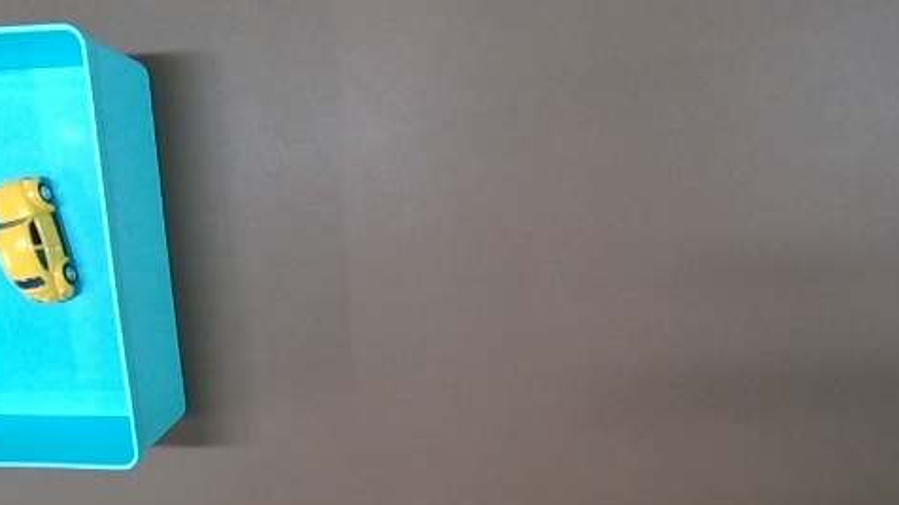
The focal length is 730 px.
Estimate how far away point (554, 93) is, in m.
0.56
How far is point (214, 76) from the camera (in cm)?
58.7
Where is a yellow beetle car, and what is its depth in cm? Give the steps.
Pixel: (27, 235)
Endpoints: (12, 181), (48, 300)
Span in the image = sqrt((48 - 12)^2 + (300 - 181)^2) = 124 px
Real span: about 10.1 cm
Distance = focal length * real span / span in the image = 730 * 10.1 / 124 = 59.5 cm
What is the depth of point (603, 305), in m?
0.60
